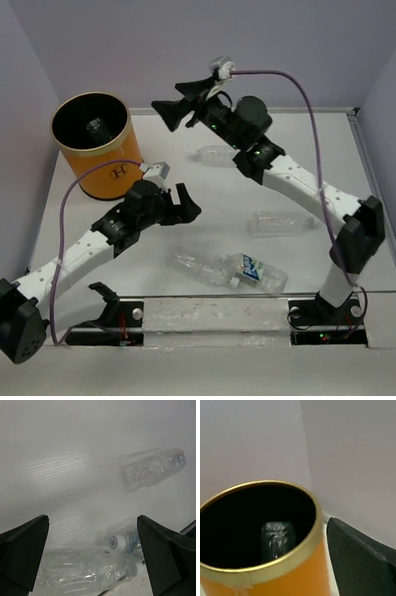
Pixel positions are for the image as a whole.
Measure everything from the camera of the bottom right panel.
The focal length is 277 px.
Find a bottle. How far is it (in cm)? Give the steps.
Pixel: (276, 537)
Opposite edges: (261, 542), (295, 542)
Size in pixels = 295 - 261 = 34 px
True size ≈ 6.5 cm
Depth = focal length * true size / size in pixels = 277 * 6.5 / 34 = 53.0 cm
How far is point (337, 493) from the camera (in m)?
0.743
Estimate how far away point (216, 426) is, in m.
0.613
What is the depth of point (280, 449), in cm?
73.4
